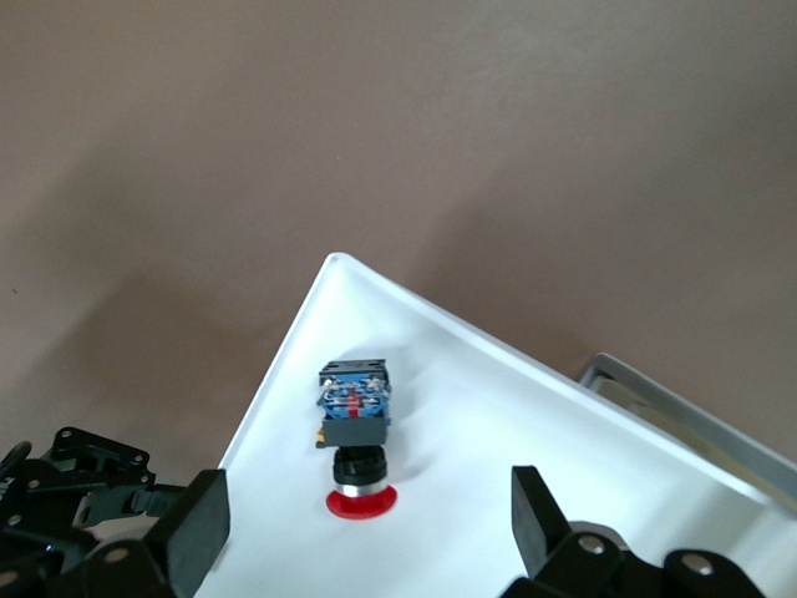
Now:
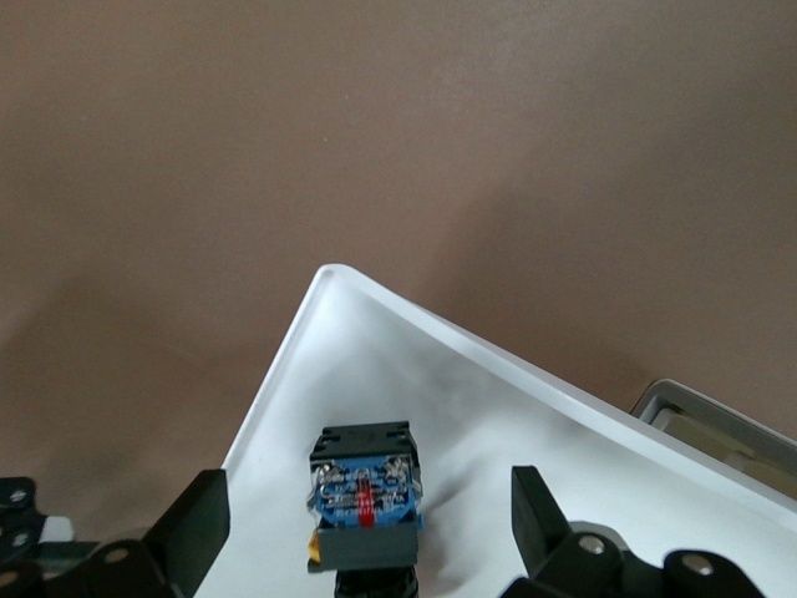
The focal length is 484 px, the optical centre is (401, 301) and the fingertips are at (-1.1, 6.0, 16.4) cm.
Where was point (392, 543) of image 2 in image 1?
[369, 430]
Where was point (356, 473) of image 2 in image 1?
[348, 384]
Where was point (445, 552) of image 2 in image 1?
[408, 451]
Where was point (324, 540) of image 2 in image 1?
[327, 426]
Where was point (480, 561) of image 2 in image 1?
[432, 460]
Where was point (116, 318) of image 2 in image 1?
[172, 298]
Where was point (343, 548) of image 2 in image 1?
[338, 432]
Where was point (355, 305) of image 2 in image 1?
[352, 282]
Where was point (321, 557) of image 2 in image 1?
[325, 438]
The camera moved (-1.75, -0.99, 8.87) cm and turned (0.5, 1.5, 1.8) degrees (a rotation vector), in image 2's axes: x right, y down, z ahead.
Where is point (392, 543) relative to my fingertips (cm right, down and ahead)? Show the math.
In image 1: (369, 430)
Lens distortion: small
Without the rotation = (369, 430) rotated by (-0.5, -1.5, -1.8) degrees = (360, 436)
Disparity in y = 436 − 543 = -107 px
Pixels from centre = 436 − 301 = 135 px
Depth = (focal length × move down − pixels from centre × move ahead) / disparity = (484 × (-0.99) − 135 × 8.87) / (-107) = (-479.16 − 1197.45) / (-107) = -1676.61 / (-107) = 15.7 cm
Right of the camera ≈ -0.3 cm
Down from the camera ≈ 8.0 cm
Offset = (right, down, depth) − fingertips = (-0.3, 8.0, 15.7) − (-1.1, 6.0, 16.4) = (0.8, 2.0, -0.7) cm
Between the fingers? no
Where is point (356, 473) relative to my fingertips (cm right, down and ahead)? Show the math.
In image 1: (348, 384)
Lens distortion: small
Without the rotation = (348, 384) rotated by (-0.5, -1.5, -1.8) degrees = (338, 390)
Disparity in y = 390 − 473 = -83 px
Pixels from centre = 390 − 301 = 89 px
Depth = (focal length × move down − pixels from centre × move ahead) / disparity = (484 × (-0.99) − 89 × 8.87) / (-83) = (-479.16 − 789.43) / (-83) = -1268.59 / (-83) = 15.3 cm
Right of the camera = (x − centre x) × depth / focal length = (356 − 401) × 15.3 / 484 = -1.4 cm
Down from the camera = (y − centre y) × depth / focal length = (473 − 301) × 15.3 / 484 = 5.4 cm
Offset = (right, down, depth) − fingertips = (-1.4, 5.4, 15.3) − (-1.1, 6.0, 16.4) = (-0.3, -0.6, -1.1) cm
Between the fingers? yes
